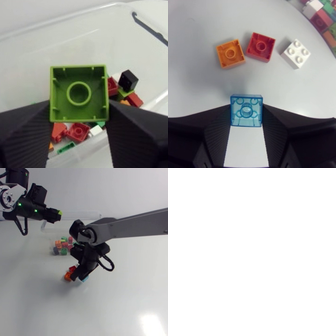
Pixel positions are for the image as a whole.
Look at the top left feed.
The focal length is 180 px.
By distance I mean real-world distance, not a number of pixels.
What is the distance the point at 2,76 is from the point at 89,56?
165 millimetres

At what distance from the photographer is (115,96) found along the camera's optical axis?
1.168ft

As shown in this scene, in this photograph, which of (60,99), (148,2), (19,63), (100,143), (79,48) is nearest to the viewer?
(60,99)

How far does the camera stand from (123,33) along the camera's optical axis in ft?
1.082

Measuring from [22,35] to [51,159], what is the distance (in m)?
0.176

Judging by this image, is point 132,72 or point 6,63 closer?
point 6,63

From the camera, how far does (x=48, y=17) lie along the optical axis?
54.1cm

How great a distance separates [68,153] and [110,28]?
0.248 m

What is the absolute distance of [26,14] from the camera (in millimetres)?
491

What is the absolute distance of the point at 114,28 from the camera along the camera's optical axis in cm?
32.4

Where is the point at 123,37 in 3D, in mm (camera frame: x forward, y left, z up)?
(335, -76, 88)

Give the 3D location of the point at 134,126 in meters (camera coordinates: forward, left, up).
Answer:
(0.063, -0.018, -0.016)

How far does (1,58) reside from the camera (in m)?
0.237

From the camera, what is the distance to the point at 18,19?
0.486m

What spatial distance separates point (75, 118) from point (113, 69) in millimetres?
300

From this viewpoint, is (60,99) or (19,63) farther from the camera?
(19,63)

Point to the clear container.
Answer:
(47,27)

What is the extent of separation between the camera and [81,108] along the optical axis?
104mm
